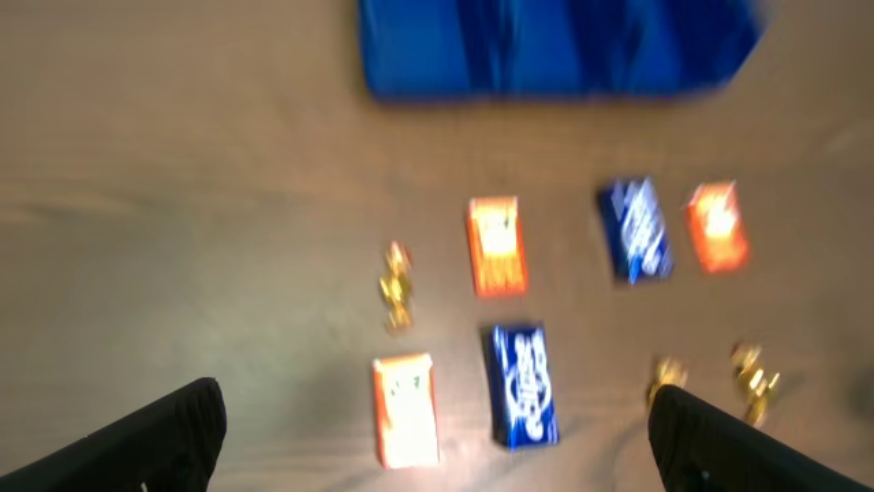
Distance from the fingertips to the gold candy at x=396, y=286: 21.8 cm.
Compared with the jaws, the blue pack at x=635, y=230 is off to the right.
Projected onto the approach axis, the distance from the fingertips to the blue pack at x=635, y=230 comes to 25.1 cm.
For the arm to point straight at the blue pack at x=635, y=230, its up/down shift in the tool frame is 6.7 cm down.
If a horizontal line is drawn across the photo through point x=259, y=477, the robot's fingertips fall above it.
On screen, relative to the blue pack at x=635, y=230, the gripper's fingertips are lower.
